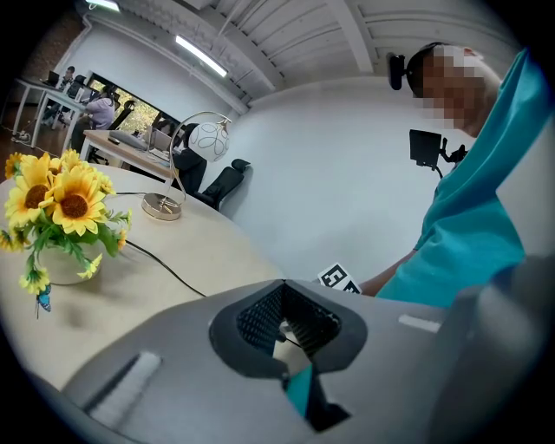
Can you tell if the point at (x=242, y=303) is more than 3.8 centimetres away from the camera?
Yes
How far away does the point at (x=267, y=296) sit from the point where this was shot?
7.8 centimetres
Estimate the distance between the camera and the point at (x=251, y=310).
6.0 centimetres
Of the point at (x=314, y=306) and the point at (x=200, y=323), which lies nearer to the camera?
The point at (x=200, y=323)
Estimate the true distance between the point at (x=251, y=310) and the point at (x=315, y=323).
3.9 centimetres
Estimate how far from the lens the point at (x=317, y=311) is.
6.3 centimetres
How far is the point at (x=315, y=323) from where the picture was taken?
6.4 centimetres
